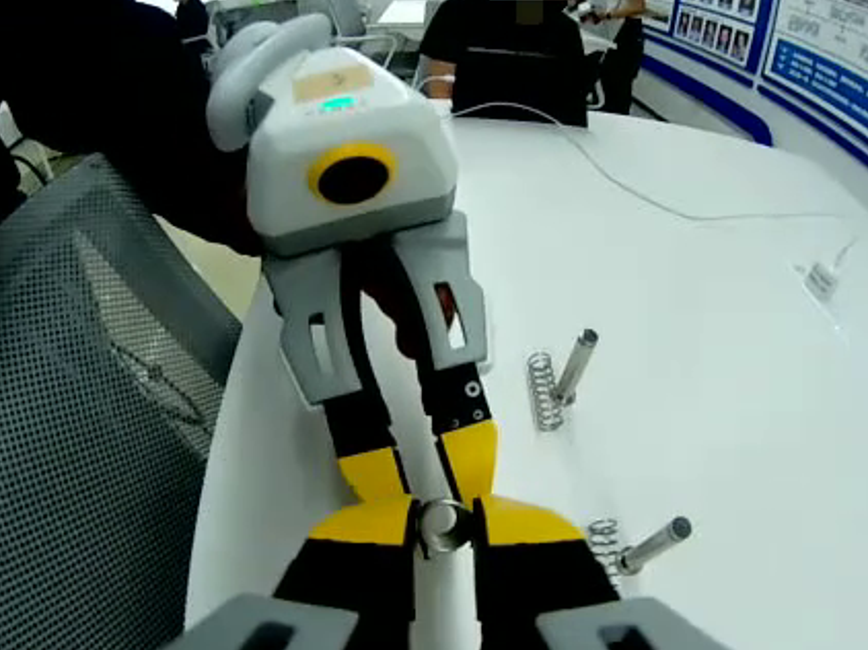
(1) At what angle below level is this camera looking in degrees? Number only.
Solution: 46
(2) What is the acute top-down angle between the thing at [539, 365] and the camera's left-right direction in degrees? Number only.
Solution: 90
